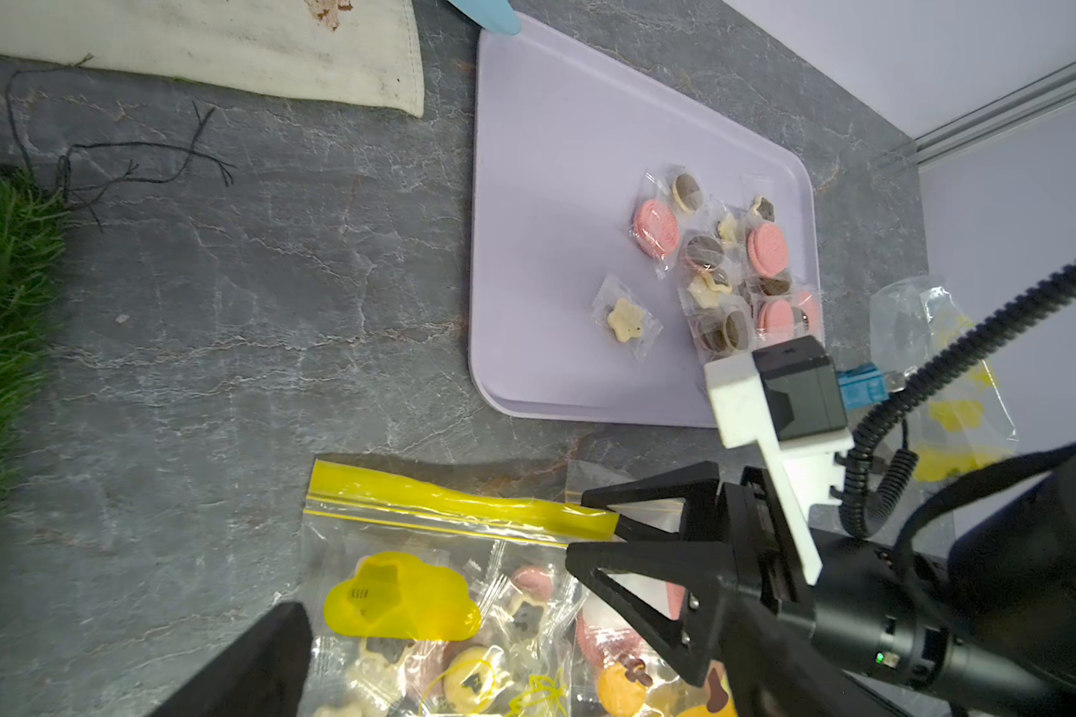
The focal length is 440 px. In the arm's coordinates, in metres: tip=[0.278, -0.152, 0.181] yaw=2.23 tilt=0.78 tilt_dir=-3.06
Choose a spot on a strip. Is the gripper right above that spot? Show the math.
Strip: at (464, 507)
Going straight down, the gripper lands at: (367, 528)
Gap right in the picture ≈ 0.051 m
Gap up in the picture ≈ 0.009 m
Picture right, in the arm's axes = (cos(yaw), sin(yaw)) = (cos(2.23), sin(2.23)) = (-0.612, 0.790)
Picture up, in the arm's axes = (-sin(yaw), cos(yaw)) = (-0.790, -0.612)
Move = gap right * picture right + gap up * picture up = 0.051 * (-0.612, 0.790) + 0.009 * (-0.790, -0.612) = (-0.038, 0.035) m
New position = tip + move = (0.278, -0.152) + (-0.038, 0.035) = (0.240, -0.117) m
Distance to move = sqrt((-0.038)^2 + 0.035^2) = 0.052 m
Lined up (within 0.02 m)? 0.052 >= 0.02, so no
